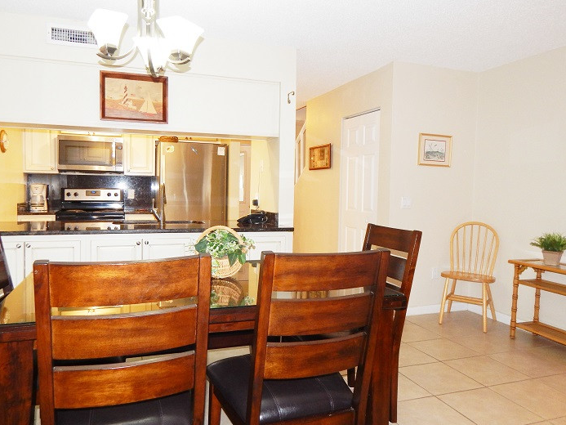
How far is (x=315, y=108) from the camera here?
5.71m

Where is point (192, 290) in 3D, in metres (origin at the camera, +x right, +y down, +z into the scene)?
(-0.26, 0.22, 1.15)

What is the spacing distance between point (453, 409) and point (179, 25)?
252 cm

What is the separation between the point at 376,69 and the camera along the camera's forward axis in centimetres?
431

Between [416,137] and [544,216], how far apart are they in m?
1.32

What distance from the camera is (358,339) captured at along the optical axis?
139 centimetres

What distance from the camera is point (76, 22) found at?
10.0ft

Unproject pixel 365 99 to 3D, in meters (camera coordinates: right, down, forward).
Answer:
(0.90, -1.24, 4.53)

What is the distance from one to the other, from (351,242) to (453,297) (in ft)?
4.27

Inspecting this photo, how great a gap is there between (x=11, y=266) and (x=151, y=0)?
209 centimetres

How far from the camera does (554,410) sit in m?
2.42

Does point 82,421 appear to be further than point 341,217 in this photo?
No

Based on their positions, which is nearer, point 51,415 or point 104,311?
point 51,415

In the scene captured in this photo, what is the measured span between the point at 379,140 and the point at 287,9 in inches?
73.1

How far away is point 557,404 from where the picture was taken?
249 cm

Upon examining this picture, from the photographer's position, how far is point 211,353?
2983 mm

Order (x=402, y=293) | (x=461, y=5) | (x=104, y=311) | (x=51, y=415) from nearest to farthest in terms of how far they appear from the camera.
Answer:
(x=51, y=415) → (x=104, y=311) → (x=402, y=293) → (x=461, y=5)

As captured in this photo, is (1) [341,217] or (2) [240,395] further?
(1) [341,217]

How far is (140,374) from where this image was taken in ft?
3.78

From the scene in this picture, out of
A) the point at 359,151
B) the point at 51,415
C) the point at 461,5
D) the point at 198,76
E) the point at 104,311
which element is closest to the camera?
the point at 51,415

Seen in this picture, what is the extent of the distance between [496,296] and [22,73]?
15.2ft

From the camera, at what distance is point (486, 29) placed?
3230 millimetres

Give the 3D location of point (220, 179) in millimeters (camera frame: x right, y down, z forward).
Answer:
(-799, -419, 5151)
